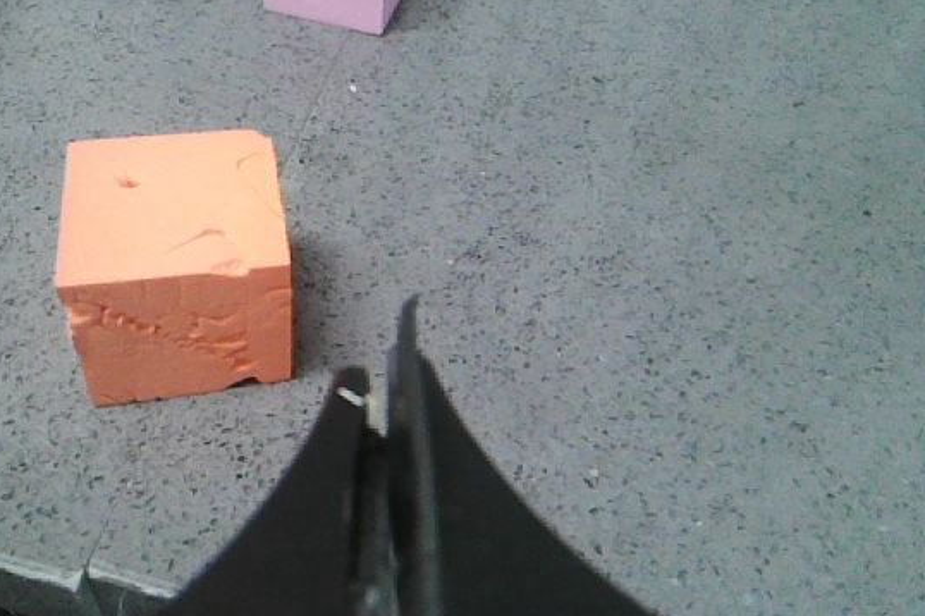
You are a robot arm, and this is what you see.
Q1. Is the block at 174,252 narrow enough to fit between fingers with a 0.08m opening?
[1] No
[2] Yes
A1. [2]

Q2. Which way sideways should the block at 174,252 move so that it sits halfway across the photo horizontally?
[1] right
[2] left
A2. [1]

